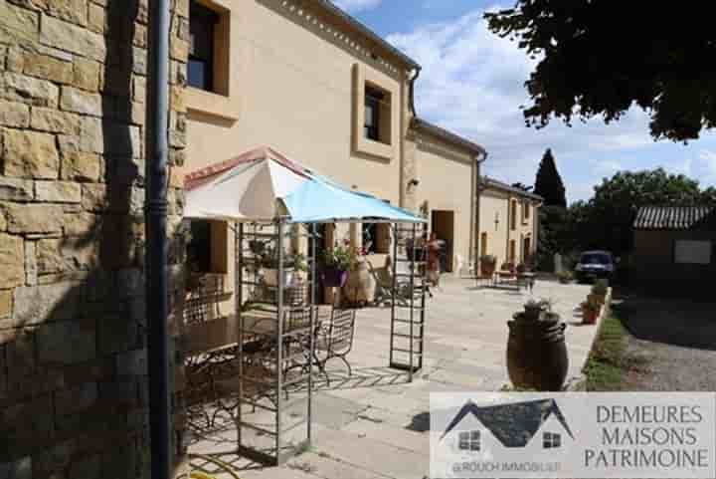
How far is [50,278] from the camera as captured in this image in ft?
8.14

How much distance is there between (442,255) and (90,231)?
50.5 ft

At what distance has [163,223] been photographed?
2.75 metres

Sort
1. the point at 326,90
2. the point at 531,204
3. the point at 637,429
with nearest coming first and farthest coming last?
1. the point at 637,429
2. the point at 326,90
3. the point at 531,204

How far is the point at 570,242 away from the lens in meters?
31.5

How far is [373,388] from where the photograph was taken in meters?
5.75

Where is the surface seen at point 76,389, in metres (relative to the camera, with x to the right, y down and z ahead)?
(-1.48, 0.79, 2.60)

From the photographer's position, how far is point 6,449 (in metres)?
2.31

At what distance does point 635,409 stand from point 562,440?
114cm

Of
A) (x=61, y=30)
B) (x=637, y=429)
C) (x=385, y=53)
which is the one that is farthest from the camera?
(x=385, y=53)

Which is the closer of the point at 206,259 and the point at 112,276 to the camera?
the point at 112,276

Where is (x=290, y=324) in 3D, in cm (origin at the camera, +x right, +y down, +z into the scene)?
(-68, 86, 503)

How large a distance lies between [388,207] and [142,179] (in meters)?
3.01

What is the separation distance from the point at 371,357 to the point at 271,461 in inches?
130

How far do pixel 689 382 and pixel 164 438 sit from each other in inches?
281

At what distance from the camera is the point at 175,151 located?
3121mm

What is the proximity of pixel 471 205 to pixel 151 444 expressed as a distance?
674 inches

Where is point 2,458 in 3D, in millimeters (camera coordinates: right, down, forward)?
(-1642, 1010, 2287)

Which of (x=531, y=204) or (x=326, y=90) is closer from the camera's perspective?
(x=326, y=90)

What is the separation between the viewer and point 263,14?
8.30 m

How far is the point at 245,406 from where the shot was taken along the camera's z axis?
5.23 m

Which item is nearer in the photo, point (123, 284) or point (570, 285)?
point (123, 284)

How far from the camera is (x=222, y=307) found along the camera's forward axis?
767cm
